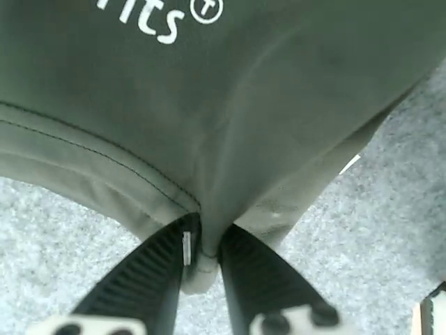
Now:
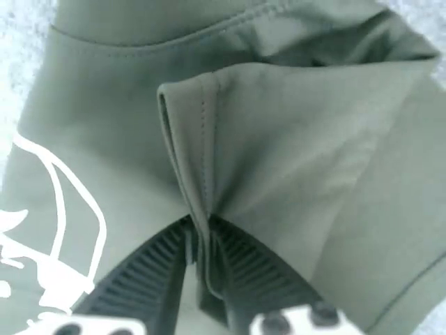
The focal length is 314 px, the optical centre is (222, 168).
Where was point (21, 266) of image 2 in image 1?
out of view
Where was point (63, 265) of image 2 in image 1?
out of view
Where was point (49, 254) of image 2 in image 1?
out of view
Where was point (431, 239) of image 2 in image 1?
out of view
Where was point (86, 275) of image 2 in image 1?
out of view
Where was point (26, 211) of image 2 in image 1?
out of view
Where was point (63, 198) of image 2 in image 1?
out of view
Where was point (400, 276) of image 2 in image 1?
out of view
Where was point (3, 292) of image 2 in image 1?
out of view
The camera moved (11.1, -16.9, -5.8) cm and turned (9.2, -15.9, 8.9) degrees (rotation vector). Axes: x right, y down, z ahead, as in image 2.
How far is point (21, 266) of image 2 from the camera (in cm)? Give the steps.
Same point in image 1: out of view, so can't triangulate
Estimated depth ≈ 16.6 cm
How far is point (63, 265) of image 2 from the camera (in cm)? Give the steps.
Same point in image 1: out of view, so can't triangulate
Estimated depth ≈ 16.5 cm
